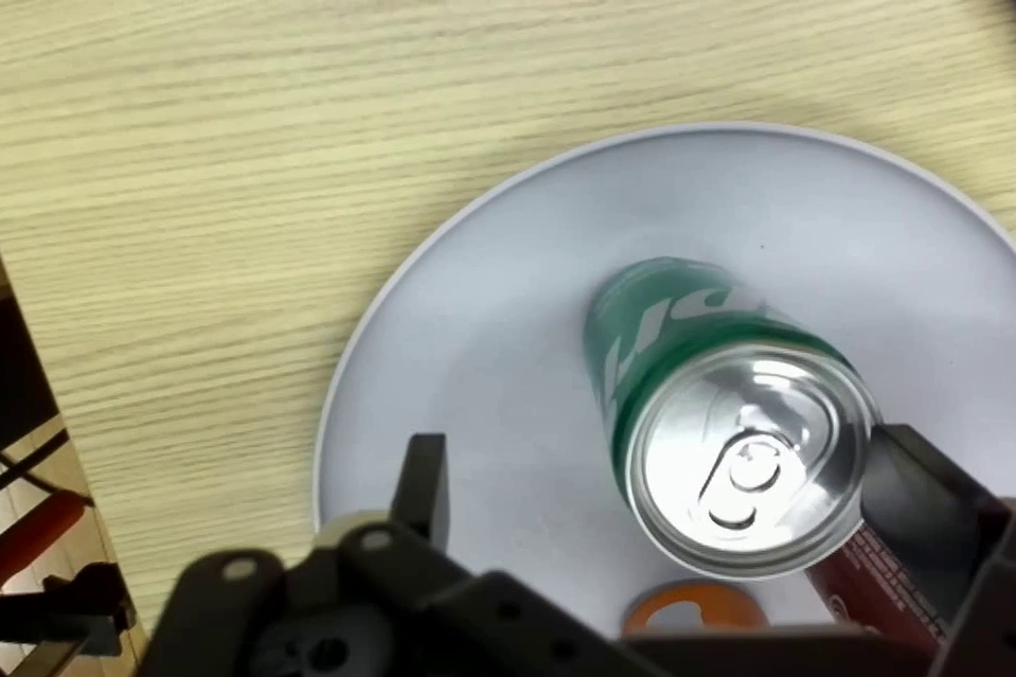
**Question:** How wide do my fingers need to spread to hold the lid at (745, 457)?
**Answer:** 5 cm, roughly.

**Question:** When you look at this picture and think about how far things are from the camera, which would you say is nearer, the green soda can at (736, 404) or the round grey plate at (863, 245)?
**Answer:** That would be the green soda can.

